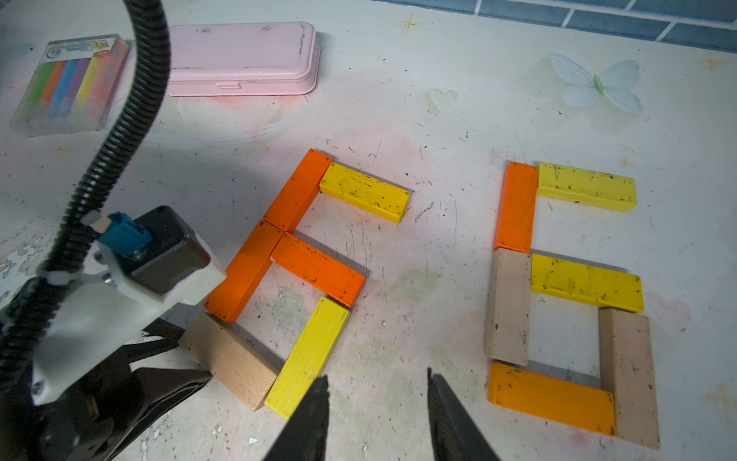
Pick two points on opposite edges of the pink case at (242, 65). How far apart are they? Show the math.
True size ≈ 8.9 cm
Edge pixels: (242, 23), (243, 96)
Size in pixels = √((243 − 242)² + (96 − 23)²) = 73 px
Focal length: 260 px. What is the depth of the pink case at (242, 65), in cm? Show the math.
Depth = focal length × true size / size in pixels = 260 × 8.9 / 73 = 31.7 cm
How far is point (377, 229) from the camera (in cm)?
26.7
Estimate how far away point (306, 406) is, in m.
0.077
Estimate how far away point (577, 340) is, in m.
0.222
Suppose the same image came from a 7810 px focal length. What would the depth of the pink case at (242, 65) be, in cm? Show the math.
Depth = focal length × true size / size in pixels = 7810 × 8.9 / 73 = 952.2 cm
